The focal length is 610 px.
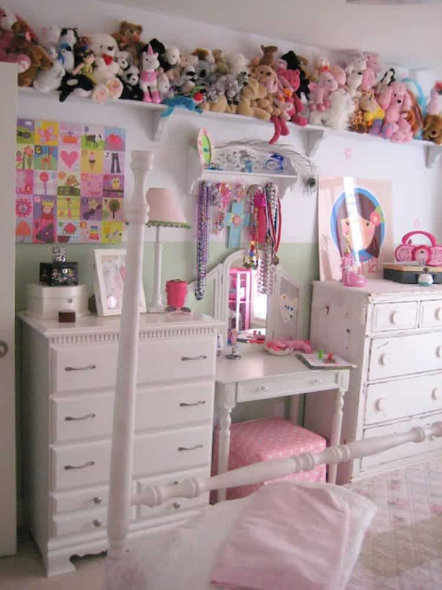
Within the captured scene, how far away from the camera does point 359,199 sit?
3.58m

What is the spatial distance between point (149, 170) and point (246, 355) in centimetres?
182

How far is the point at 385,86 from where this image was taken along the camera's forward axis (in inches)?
135

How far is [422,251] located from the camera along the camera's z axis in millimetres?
3613

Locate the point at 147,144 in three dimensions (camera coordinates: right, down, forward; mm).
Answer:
(-350, -710, 2869)

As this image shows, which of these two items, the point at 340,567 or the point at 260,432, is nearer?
the point at 340,567

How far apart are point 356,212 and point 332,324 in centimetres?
72

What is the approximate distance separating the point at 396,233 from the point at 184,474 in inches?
81.6

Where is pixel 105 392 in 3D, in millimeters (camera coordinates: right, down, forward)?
(-461, 390, 2424)

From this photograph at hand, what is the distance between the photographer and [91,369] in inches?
93.8

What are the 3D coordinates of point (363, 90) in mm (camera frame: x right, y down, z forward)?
(794, -1139, 3379)

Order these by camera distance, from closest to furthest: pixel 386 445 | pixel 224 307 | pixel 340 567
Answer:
pixel 340 567
pixel 386 445
pixel 224 307

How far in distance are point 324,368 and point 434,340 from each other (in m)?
0.81

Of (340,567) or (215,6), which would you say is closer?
(340,567)

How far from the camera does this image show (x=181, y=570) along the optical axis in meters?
1.36

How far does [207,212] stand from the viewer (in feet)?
9.89

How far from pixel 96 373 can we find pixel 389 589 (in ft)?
4.52

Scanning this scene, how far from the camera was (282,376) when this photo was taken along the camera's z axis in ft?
9.59

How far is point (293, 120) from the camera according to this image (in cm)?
312

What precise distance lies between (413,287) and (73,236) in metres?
1.90

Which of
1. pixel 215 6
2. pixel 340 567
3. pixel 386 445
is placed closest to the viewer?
pixel 340 567

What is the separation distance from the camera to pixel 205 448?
8.85ft

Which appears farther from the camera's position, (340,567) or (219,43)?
(219,43)
